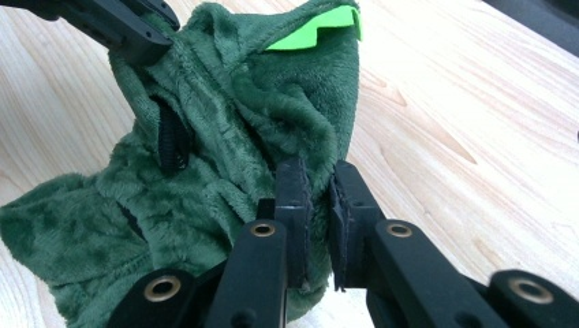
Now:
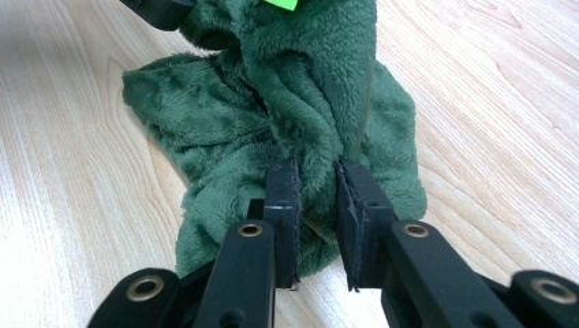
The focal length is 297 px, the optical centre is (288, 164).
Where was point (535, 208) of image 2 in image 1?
hidden
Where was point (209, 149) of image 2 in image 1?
[85, 285]
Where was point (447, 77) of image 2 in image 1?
hidden
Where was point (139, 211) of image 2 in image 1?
out of view
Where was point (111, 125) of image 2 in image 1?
out of view
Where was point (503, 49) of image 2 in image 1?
[388, 131]
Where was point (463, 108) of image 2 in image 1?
hidden
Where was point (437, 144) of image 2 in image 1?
hidden
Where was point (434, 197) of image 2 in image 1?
hidden
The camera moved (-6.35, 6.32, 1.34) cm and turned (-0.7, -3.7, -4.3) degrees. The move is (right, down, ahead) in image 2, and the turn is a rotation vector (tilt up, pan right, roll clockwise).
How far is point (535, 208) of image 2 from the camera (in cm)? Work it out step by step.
Match in image 1: hidden, so can't triangulate
Depth ≈ 16.3 cm
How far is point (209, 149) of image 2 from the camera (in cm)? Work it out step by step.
Match in image 1: (85, 285)
Lens distortion: small
With the camera's turn undone = (85, 285) rotated by (0.7, 3.7, 4.3) degrees = (105, 262)
Disparity in y = 262 - 149 = 113 px
Pixels from centre = 262 - 164 = 98 px
Depth = (focal length * move down - pixels from centre * move ahead) / disparity = (297 * 6.32 - 98 * 1.34) / 113 = (1877.04 - 131.32) / 113 = 1745.72 / 113 = 15.4 cm
